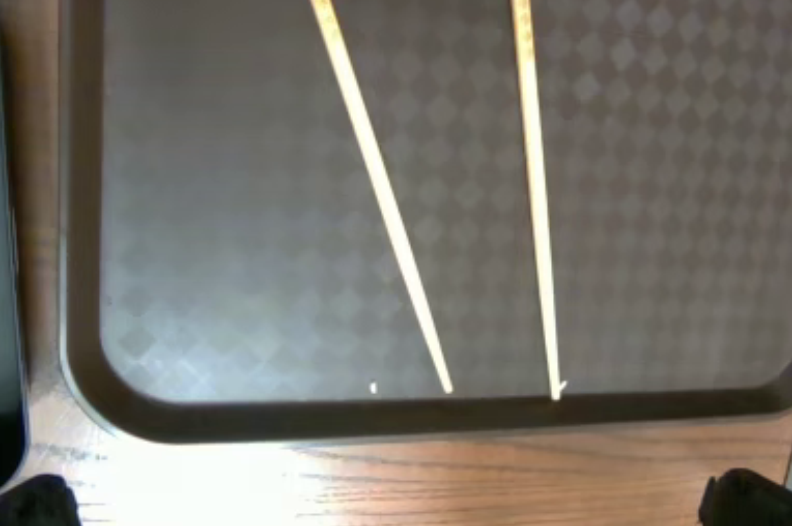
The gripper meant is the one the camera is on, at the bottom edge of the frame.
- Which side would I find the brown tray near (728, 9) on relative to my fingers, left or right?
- Right, I think.
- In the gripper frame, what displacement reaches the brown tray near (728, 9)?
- It's 0.167 m right, 0.043 m up and 0.280 m forward.
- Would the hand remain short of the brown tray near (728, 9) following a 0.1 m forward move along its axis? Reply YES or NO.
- YES
